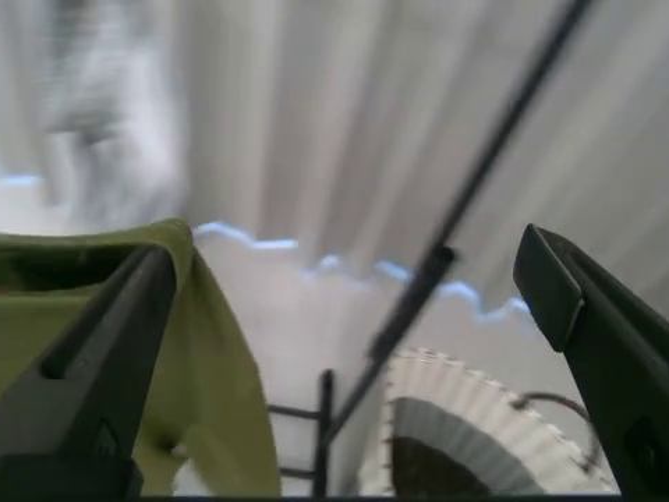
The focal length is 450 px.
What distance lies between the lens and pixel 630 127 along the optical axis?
102.3 cm

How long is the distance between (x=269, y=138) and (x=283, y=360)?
603 millimetres

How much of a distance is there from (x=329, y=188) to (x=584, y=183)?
641 mm

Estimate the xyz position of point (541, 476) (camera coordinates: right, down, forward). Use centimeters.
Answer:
(37.4, 40.8, 82.2)

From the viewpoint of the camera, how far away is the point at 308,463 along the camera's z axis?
1.08 meters

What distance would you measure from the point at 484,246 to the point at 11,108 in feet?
4.72

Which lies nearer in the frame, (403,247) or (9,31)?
(9,31)

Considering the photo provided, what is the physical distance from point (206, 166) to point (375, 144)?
0.49 meters

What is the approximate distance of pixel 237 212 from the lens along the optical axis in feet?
4.66

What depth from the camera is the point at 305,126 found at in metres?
1.15

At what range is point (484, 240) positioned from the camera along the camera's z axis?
1375 mm

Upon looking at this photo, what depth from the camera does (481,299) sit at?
1531mm

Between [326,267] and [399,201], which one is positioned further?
[326,267]

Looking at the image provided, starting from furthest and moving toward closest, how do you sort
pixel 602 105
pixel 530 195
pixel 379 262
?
pixel 379 262
pixel 530 195
pixel 602 105

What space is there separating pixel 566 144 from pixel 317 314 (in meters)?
0.81

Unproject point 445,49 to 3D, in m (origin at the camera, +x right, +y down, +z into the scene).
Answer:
(0.235, -0.429, 0.961)

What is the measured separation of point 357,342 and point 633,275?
2.781ft

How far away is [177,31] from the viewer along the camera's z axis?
100.9 centimetres

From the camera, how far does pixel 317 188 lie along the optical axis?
127.0 cm

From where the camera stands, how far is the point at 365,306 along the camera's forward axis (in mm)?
1437

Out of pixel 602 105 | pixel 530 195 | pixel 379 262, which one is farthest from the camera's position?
pixel 379 262

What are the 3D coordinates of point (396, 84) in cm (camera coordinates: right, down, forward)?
(13.9, -37.8, 102.2)

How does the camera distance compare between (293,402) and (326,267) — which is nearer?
(293,402)
